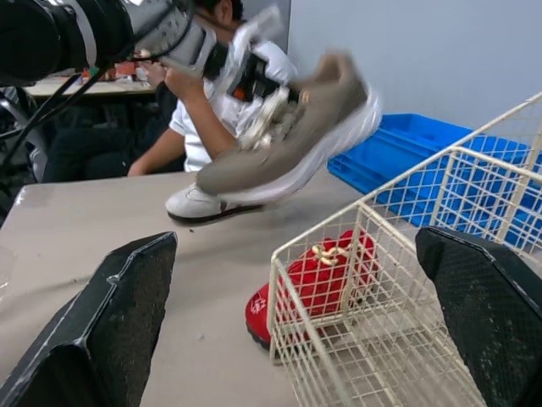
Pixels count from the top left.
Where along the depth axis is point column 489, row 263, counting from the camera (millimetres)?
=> 70mm, roughly.
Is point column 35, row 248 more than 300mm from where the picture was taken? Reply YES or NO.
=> YES
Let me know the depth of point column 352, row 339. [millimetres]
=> Roughly 291mm from the viewpoint.
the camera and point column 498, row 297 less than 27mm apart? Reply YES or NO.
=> NO
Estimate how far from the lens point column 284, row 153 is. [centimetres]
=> Estimated at 32.3cm.
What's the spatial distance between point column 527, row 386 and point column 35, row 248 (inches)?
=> Looks like 18.9in.
